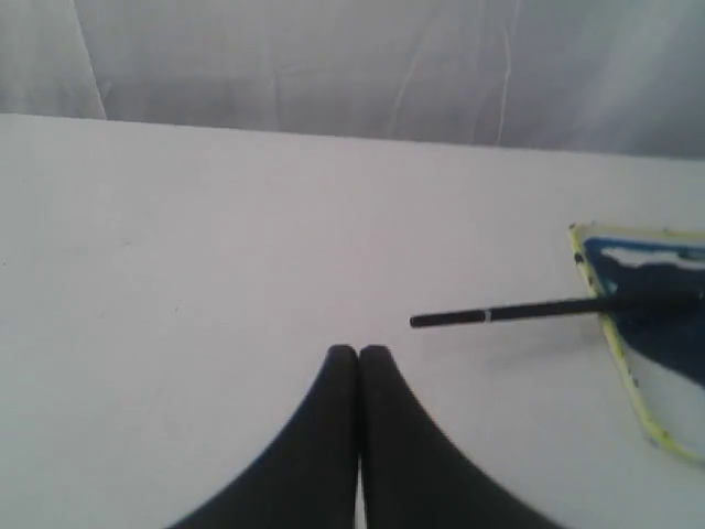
- Is the point at (68, 333) farther from the camera than the point at (350, 459), or is it the other way around?
= point at (68, 333)
- What's the depth of the point at (43, 32) in this frame, in cm? No need to be exact. Leave out the unit.
= 75
- How far off is the point at (286, 274) from whoever took this picture, in cm? No need to be exact. Leave out the unit.
= 46
- How far off is the point at (631, 451) from whoever took this picture, in cm? No need to be exact. Leave out the unit.
= 32
